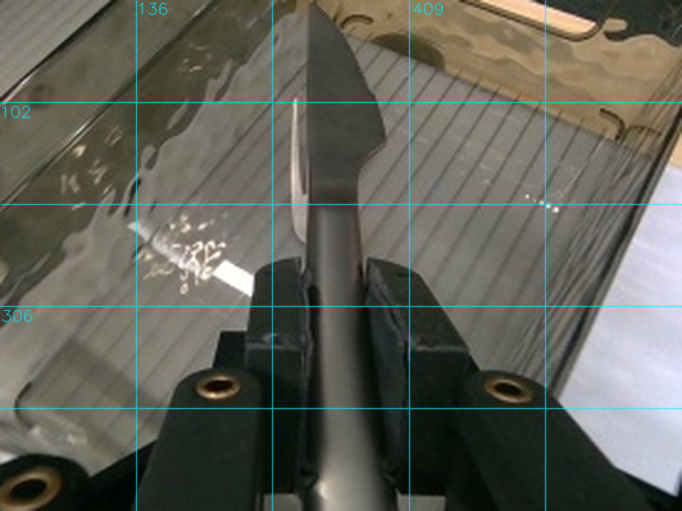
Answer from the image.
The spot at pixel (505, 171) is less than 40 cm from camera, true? Yes
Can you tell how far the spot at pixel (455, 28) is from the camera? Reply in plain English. The camera sees the spot at pixel (455, 28) at a depth of 26.7 cm.
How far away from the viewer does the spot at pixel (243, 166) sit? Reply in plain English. Looking through the camera, the spot at pixel (243, 166) is about 24.3 cm away.
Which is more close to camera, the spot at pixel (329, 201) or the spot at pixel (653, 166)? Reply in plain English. Looking at the spot at pixel (329, 201) and the spot at pixel (653, 166), what sits nearer the lens is the spot at pixel (329, 201).
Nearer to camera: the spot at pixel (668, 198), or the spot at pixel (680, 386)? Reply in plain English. Of the spot at pixel (668, 198) and the spot at pixel (680, 386), the camera is closer to the spot at pixel (680, 386).
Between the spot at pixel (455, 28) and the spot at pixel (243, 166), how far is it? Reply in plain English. Going straight from the spot at pixel (243, 166) to the spot at pixel (455, 28) covers 12.3 cm.
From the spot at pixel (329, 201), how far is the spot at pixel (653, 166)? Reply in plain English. The distance separating the spot at pixel (329, 201) and the spot at pixel (653, 166) is roughly 9.6 cm.
